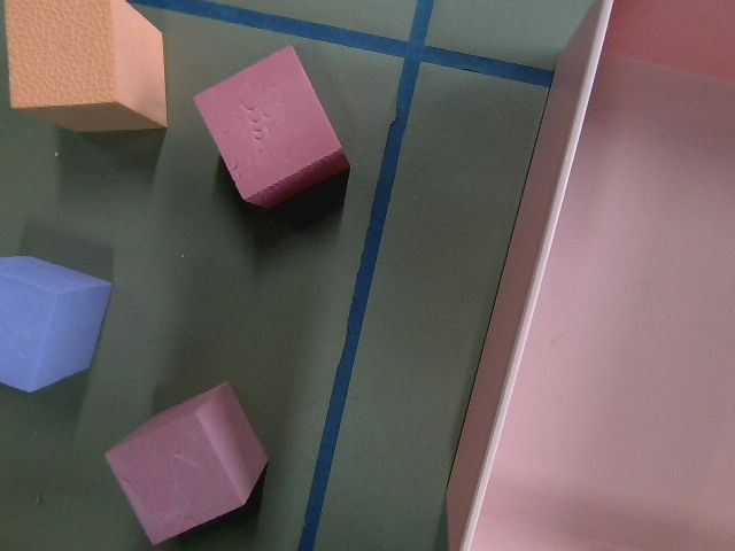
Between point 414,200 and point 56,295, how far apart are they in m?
0.21

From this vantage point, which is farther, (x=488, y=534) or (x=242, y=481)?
(x=488, y=534)

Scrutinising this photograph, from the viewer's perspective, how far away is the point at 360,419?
0.35 meters

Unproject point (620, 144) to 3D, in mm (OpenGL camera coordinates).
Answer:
(156, 80, -328)

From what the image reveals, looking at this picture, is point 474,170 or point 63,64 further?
point 474,170

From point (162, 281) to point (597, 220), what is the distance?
28.2 centimetres

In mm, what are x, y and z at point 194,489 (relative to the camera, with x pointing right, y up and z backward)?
(-98, -121, -297)

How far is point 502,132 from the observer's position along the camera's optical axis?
0.33 metres

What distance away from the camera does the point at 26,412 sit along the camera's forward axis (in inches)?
14.22

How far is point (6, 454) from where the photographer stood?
364mm

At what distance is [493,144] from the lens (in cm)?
33.4

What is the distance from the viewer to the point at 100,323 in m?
0.35

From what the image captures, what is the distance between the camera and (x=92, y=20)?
11.07 inches

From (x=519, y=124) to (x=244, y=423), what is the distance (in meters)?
0.26

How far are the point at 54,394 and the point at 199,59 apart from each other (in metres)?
0.24

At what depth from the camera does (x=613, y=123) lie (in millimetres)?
328

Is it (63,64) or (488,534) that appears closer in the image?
(63,64)

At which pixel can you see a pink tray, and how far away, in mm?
(610, 299), 335 mm
